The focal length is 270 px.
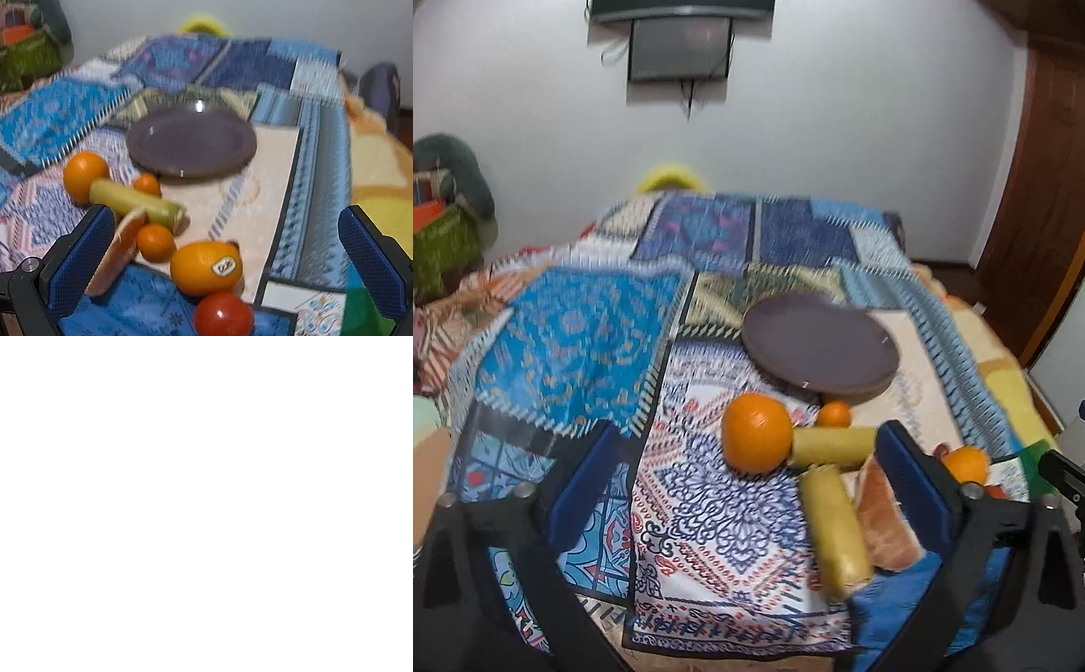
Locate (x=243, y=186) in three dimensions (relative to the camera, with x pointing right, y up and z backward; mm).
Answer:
(47, -24, -340)

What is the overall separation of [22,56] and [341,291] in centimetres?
170.3

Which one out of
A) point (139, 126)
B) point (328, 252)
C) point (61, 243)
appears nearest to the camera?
point (61, 243)

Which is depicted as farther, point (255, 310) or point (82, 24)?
point (82, 24)

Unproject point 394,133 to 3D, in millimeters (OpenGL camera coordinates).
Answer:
(1036, 159, -1206)

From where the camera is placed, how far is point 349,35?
1198 mm

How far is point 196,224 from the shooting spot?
0.296 m

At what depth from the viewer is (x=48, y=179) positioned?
347mm

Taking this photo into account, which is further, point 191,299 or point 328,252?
point 328,252

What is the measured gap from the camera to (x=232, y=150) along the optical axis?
0.380 metres

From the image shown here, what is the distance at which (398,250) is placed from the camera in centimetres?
7.1

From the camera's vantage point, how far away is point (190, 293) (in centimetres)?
21.3

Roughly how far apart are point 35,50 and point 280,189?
1.636 metres

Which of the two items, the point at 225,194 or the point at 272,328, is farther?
the point at 225,194

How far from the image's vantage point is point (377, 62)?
126.3 cm

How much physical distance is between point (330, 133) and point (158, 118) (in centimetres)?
28.7

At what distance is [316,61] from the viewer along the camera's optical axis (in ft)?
1.914

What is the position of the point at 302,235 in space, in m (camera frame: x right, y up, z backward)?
(0.105, -0.077, -0.279)

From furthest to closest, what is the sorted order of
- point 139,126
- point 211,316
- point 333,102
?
point 333,102 → point 139,126 → point 211,316

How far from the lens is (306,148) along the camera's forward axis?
0.384 meters

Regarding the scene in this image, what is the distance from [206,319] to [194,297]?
5.0 centimetres

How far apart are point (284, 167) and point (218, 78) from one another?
0.312 metres

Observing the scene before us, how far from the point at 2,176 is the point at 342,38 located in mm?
1585
